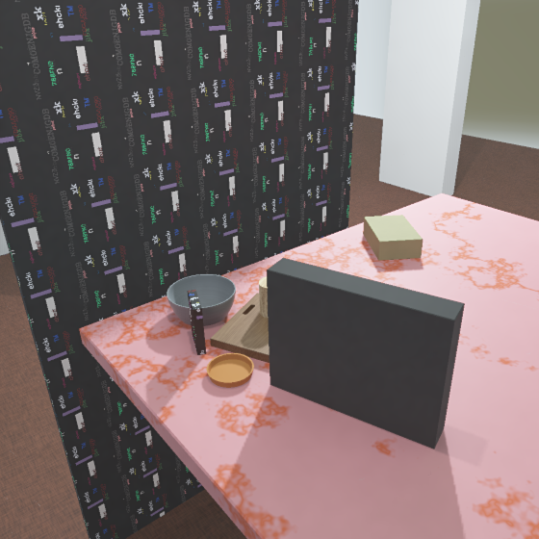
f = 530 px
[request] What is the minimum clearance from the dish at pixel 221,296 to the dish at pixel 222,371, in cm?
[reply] 8.0 cm
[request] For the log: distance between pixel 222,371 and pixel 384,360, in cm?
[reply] 23.2 cm
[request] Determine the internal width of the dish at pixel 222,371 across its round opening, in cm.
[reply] 5.8 cm
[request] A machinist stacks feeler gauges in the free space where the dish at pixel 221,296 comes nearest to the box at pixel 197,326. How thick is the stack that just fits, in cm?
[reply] 0.5 cm
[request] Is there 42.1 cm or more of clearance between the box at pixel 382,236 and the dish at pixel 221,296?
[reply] no
